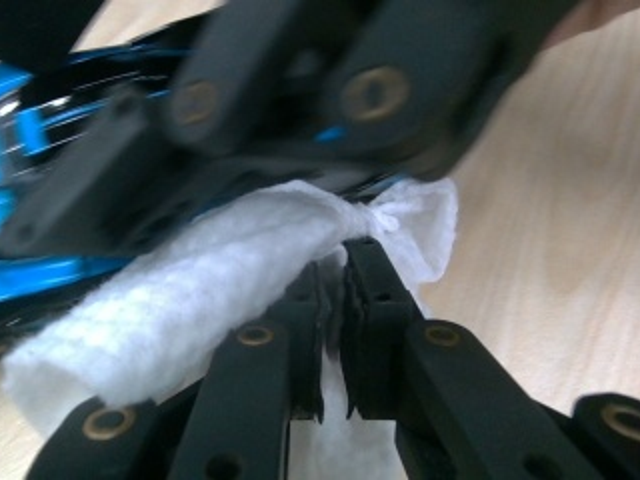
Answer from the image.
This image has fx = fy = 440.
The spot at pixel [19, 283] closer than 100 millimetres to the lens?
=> Yep
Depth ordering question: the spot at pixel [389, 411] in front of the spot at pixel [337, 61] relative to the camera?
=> Nope
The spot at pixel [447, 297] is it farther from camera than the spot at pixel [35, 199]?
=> Yep
